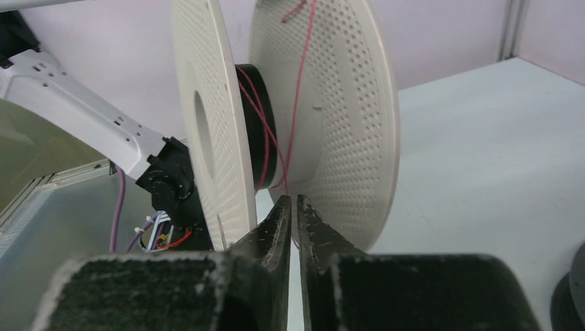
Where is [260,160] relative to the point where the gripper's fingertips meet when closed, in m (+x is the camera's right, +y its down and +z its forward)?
(-0.021, -0.021, 0.035)

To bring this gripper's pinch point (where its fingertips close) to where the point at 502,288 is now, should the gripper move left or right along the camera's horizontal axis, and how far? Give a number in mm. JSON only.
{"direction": "right", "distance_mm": 23}

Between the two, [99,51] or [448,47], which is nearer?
[99,51]

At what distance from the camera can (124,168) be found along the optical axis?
420mm

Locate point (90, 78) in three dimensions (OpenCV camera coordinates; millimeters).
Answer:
(-462, -200, 661)

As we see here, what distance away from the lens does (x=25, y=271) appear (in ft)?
1.779

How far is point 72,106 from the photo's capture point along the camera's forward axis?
37.2 centimetres

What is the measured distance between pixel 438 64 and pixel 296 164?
2.331 ft

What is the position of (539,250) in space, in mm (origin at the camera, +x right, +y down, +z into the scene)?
(287, 98, 344)

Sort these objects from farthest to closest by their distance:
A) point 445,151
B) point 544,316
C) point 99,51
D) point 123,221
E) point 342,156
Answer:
point 99,51 > point 123,221 > point 445,151 > point 544,316 > point 342,156

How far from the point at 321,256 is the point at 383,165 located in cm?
6.1

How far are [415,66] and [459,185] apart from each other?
0.406m

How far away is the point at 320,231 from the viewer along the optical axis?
96 millimetres

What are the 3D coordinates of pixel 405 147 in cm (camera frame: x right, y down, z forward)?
(20.2, -3.6, 54.2)

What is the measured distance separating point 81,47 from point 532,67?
96.6 cm

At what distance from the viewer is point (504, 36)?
2.325 ft

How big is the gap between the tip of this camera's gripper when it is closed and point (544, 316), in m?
0.318

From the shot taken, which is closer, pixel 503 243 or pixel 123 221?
pixel 503 243

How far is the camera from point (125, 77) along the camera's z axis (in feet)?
2.203

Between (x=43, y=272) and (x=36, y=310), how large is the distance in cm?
8.8

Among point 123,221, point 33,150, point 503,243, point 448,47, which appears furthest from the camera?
point 33,150

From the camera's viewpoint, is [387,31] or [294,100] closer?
[294,100]

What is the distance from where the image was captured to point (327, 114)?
153 millimetres

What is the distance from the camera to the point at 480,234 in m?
0.378

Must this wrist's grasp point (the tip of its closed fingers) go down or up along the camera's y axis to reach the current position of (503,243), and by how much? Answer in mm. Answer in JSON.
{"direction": "down", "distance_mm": 77}

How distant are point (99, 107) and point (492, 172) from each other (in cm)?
57.6

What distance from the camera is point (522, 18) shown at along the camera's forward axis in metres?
0.669
